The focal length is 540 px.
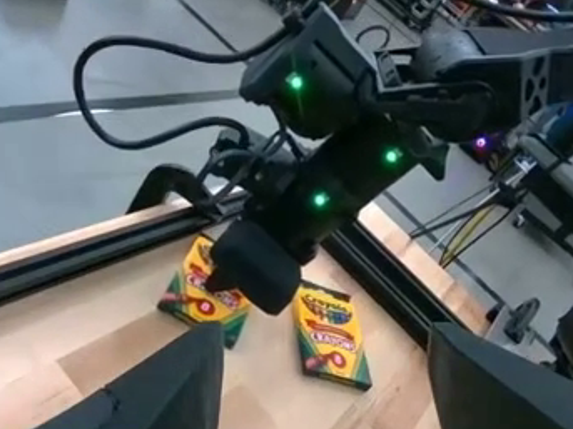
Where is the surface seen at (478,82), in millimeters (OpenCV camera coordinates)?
(115, -79, 331)

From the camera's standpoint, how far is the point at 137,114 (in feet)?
7.44

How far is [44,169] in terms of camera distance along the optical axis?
173.3 cm

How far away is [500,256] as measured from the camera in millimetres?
3074

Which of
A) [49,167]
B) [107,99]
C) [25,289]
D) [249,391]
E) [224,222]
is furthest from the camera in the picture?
[107,99]

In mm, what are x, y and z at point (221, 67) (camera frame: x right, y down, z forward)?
(-359, -802, 3016)

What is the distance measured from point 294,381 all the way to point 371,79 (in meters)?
0.25

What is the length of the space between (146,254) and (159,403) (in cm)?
41.0

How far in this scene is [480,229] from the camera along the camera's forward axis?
4.112 feet

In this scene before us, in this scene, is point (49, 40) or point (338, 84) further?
point (49, 40)

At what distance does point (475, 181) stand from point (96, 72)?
8.667ft

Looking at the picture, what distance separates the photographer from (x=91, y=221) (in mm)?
1671

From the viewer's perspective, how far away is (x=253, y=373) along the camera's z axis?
43.3 cm

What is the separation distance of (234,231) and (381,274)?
292mm

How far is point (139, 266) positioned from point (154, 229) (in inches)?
1.47

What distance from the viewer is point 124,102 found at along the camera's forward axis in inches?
89.69

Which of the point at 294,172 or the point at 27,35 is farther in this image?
the point at 27,35

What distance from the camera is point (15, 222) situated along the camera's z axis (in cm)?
151.1

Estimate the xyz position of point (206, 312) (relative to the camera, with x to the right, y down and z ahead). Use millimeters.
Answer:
(-66, 81, 440)

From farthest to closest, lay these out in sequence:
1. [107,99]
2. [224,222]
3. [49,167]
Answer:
[107,99]
[49,167]
[224,222]

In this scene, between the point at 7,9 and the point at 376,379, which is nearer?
the point at 376,379

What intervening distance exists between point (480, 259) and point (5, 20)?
2.51 meters

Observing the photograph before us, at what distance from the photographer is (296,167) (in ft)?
1.29
